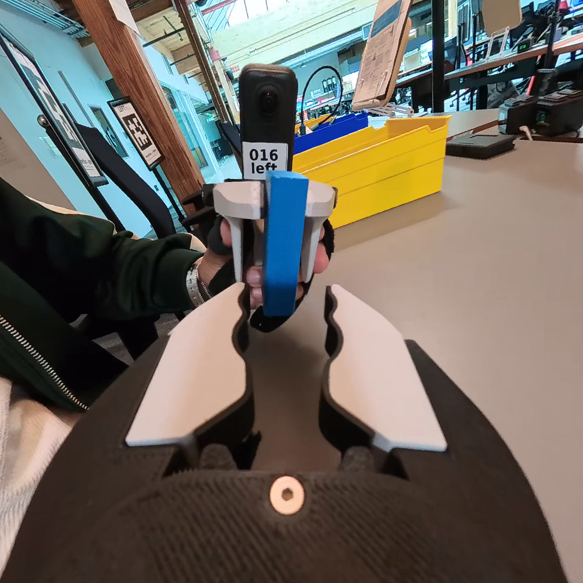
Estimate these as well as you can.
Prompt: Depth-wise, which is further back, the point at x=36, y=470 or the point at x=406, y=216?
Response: the point at x=406, y=216

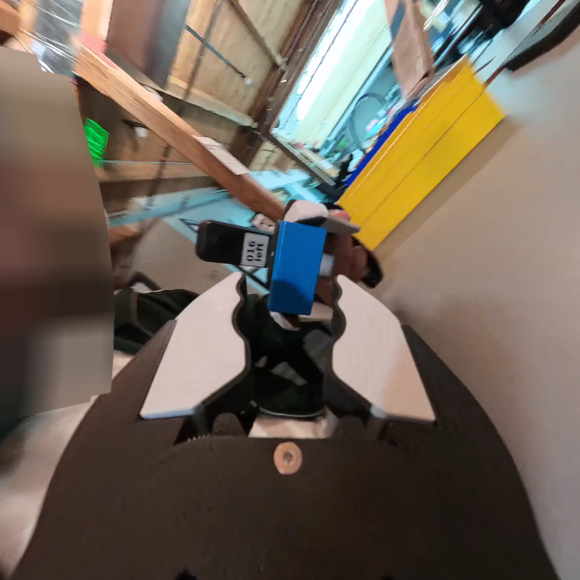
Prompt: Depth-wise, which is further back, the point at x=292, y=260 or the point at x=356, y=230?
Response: the point at x=356, y=230

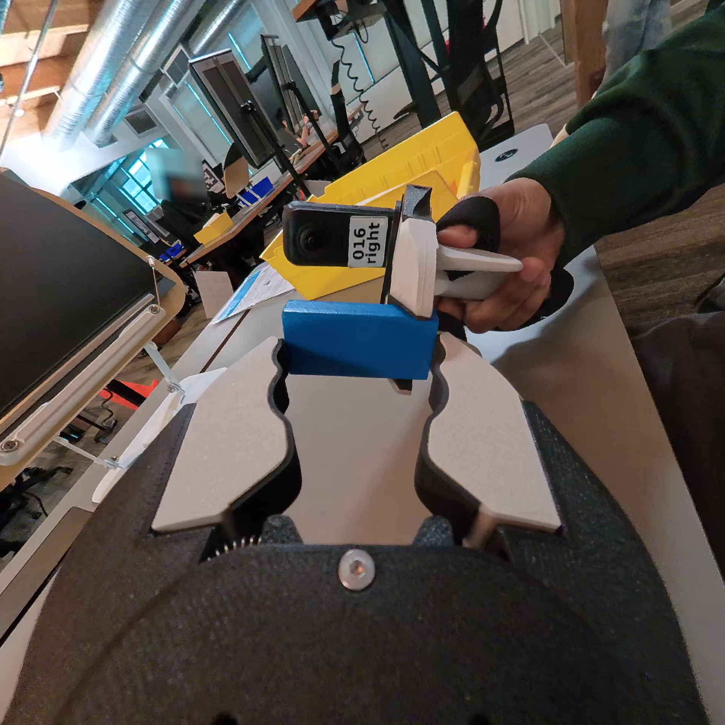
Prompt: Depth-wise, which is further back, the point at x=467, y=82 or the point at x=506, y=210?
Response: the point at x=467, y=82

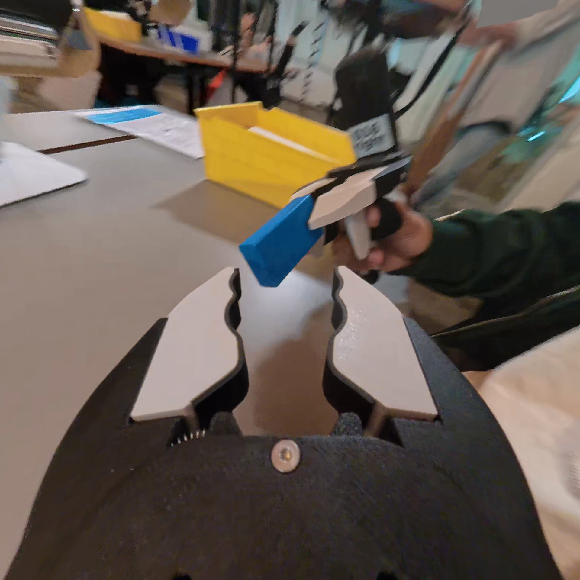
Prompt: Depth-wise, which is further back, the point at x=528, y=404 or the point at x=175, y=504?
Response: the point at x=528, y=404

